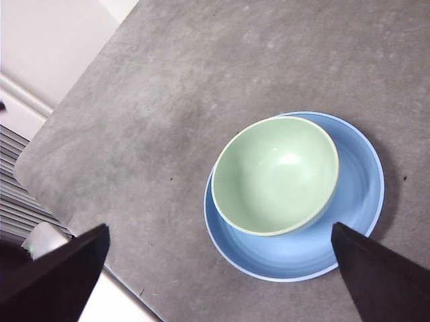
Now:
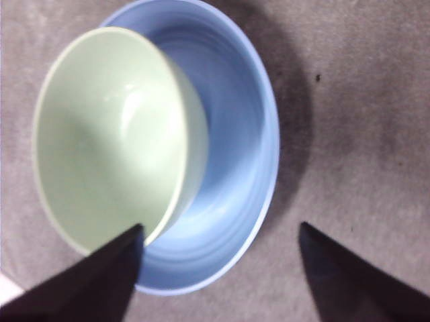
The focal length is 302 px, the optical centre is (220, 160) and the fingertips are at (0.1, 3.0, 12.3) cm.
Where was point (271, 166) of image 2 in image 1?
[371, 219]
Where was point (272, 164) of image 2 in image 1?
[372, 218]
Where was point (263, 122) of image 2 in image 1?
[367, 192]
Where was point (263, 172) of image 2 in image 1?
[361, 223]
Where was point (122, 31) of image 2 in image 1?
[304, 120]
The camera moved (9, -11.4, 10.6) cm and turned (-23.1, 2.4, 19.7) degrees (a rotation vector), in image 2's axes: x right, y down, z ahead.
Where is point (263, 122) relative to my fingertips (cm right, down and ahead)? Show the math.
Match in image 1: (367, 192)
Lens distortion: small
Corrected for the turn = (367, 192) rotated by (23.1, -2.4, -19.7) degrees = (343, 17)
Disparity in y = 17 - 122 = -105 px
Pixels from centre = 17 - 160 = -143 px
Depth = (focal length * move down - pixels from centre * move ahead) / disparity = (302 * (-11.4) - (-143) * 10.6) / (-105) = (-3442.8 - (-1515.8)) / (-105) = -1927 / (-105) = 18.4 cm
Right of the camera = (x - centre x) * depth / focal length = (263 - 220) * 18.4 / 302 = 2.6 cm
Down from the camera = (y - centre y) * depth / focal length = (122 - 160) * 18.4 / 302 = -2.3 cm
From the fingertips = (right, down, depth) - fingertips = (2.6, -2.3, 18.4) - (0.1, 3.0, 12.3) = (2.5, -5.3, 6.1) cm
Would the fingertips close on that exact spot? no
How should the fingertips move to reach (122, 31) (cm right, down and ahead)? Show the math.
Match in image 1: (304, 120)
Lens distortion: small
Corrected for the turn = (304, 120) rotated by (23.1, -2.4, -19.7) degrees = (259, -45)
Disparity in x = 259 - 122 = 137 px
Pixels from centre = 259 - 220 = 39 px
Depth = (focal length * move right - pixels from centre * move ahead) / disparity = (302 * 9 - 39 * 10.6) / 137 = (2718 - 413.4) / 137 = 2304.6 / 137 = 16.8 cm
Right of the camera = (x - centre x) * depth / focal length = (122 - 220) * 16.8 / 302 = -5.5 cm
Down from the camera = (y - centre y) * depth / focal length = (31 - 160) * 16.8 / 302 = -7.2 cm
From the fingertips = (right, down, depth) - fingertips = (-5.5, -7.2, 16.8) - (0.1, 3.0, 12.3) = (-5.6, -10.2, 4.5) cm
Would the fingertips close on that exact spot? no
